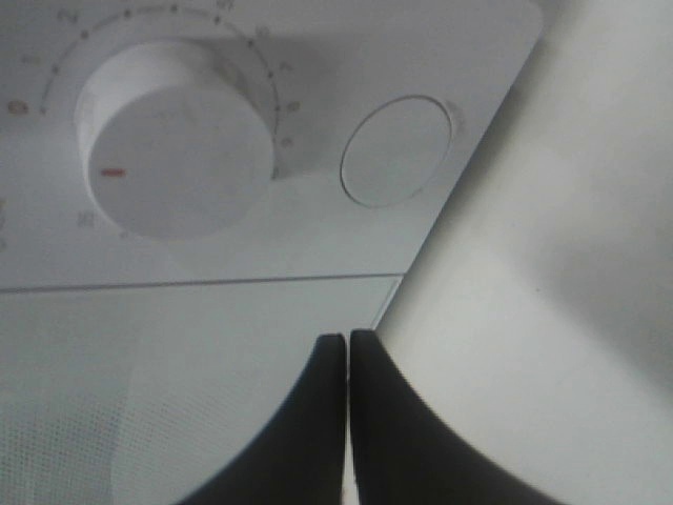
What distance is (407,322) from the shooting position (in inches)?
8.16

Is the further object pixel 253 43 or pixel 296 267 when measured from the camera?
pixel 296 267

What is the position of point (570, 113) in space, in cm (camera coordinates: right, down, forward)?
(6.9, -3.6, 15.6)

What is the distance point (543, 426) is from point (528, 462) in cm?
1.3

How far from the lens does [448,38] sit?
0.129 metres

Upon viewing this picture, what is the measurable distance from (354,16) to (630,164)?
0.274 feet

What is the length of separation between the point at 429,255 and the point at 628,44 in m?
0.092

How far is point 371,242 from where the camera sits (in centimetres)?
16.7

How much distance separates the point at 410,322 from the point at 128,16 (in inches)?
5.83

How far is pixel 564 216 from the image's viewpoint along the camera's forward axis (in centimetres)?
15.6

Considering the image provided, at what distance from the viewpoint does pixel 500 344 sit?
0.562ft

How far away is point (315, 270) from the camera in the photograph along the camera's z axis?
16.4 centimetres

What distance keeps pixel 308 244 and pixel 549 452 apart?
92 millimetres

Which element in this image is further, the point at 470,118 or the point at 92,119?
the point at 470,118

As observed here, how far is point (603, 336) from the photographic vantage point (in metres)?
0.144

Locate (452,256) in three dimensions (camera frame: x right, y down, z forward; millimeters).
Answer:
(42, 8, 190)

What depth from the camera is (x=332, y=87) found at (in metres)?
0.124

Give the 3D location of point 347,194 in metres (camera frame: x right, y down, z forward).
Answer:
(0.003, -0.011, 0.148)

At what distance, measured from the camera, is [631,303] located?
138 mm

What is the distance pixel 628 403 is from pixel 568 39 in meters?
0.104
